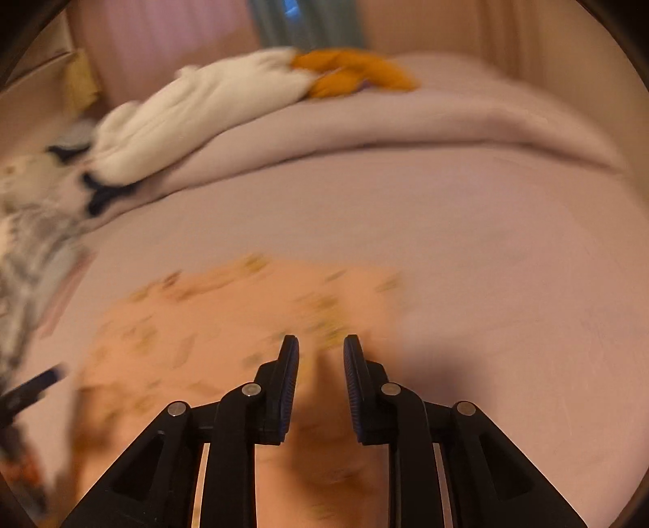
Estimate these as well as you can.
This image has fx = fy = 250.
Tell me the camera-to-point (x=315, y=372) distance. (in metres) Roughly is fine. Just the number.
0.15

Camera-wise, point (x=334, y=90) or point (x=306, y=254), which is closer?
point (x=306, y=254)

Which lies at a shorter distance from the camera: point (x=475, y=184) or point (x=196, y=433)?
point (x=196, y=433)

